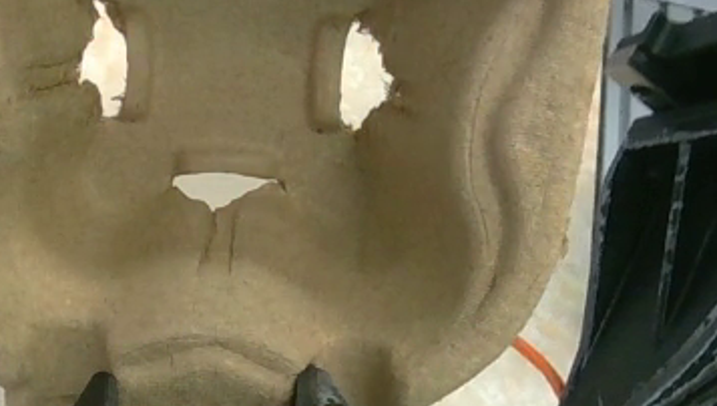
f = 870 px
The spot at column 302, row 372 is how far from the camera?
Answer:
137 mm
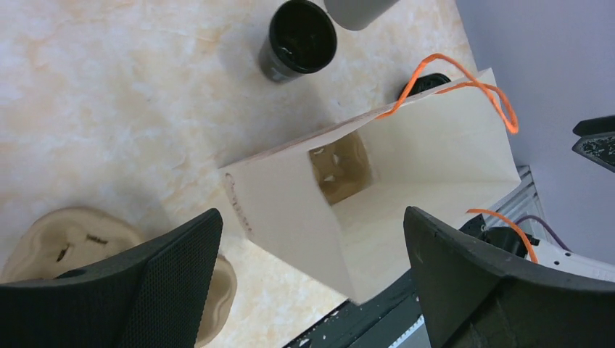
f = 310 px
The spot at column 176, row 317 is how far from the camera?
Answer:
99 mm
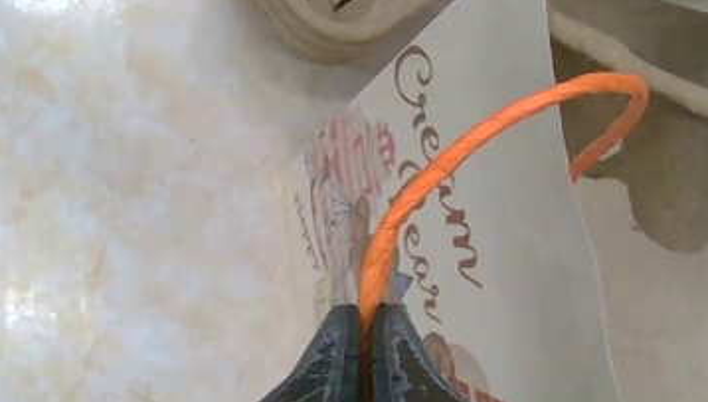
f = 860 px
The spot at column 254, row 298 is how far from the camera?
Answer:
441 mm
